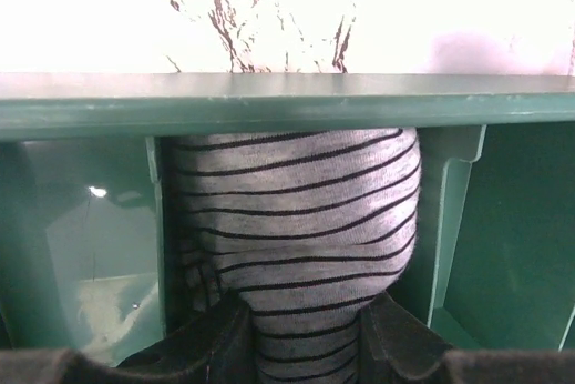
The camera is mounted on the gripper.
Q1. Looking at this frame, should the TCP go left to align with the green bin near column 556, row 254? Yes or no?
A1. No

